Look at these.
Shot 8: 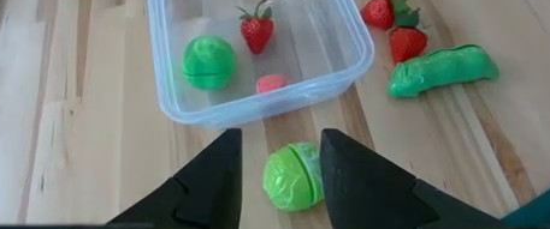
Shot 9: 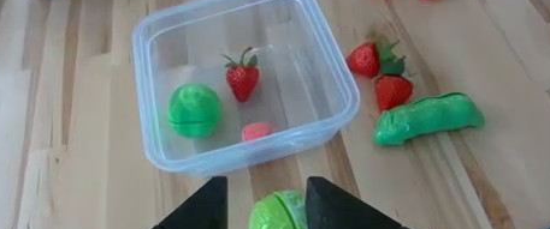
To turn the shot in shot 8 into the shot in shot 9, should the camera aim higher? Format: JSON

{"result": "yes"}

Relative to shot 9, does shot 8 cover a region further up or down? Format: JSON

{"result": "down"}

